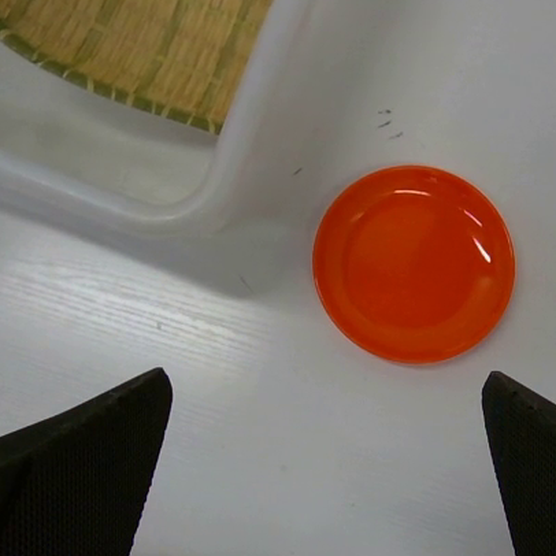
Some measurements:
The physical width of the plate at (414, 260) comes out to 153 millimeters.
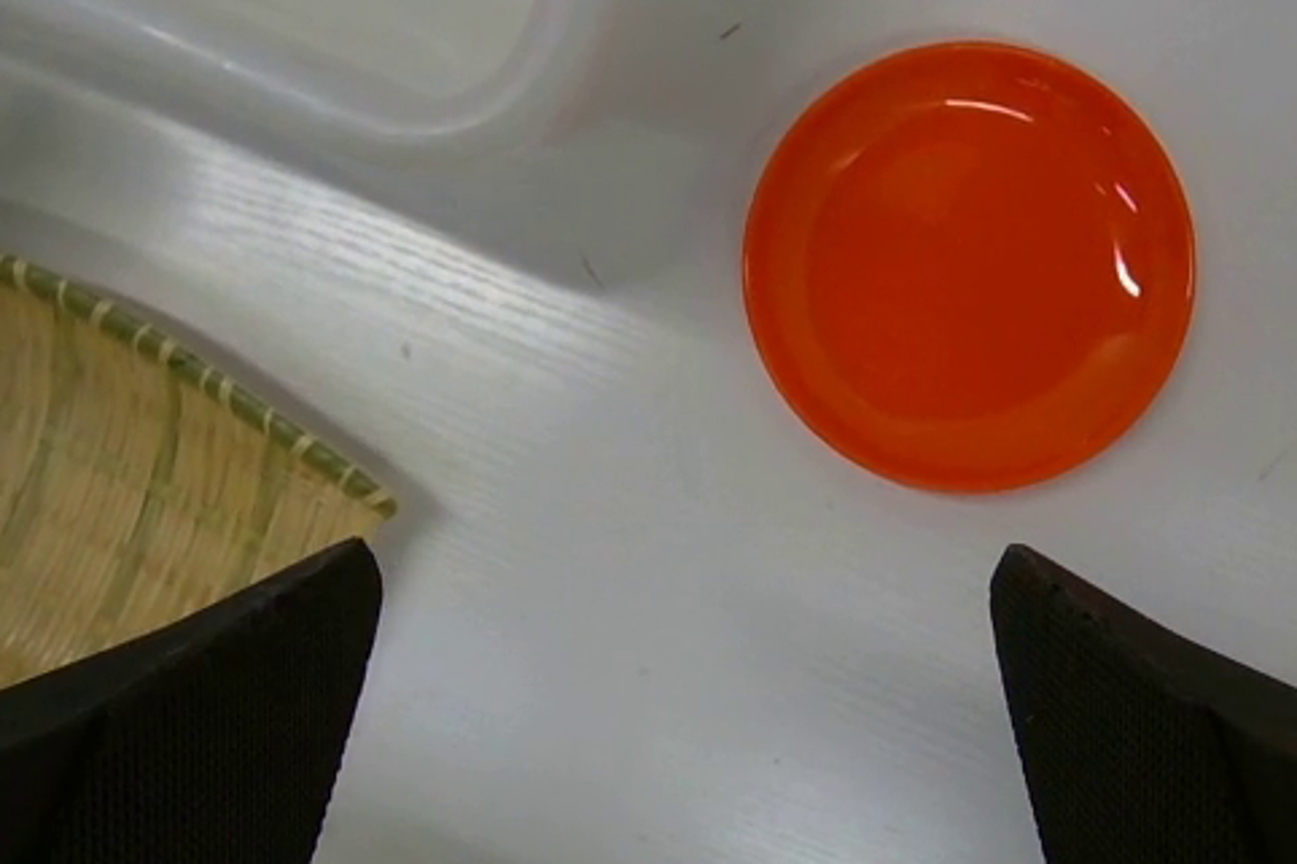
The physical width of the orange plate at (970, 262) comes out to 153 millimeters.
